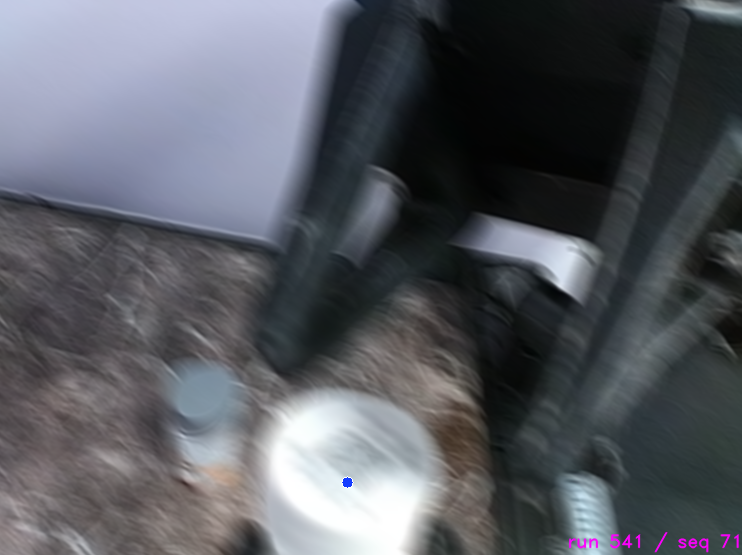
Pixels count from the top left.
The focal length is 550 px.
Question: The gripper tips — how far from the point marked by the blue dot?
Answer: About 3.3cm

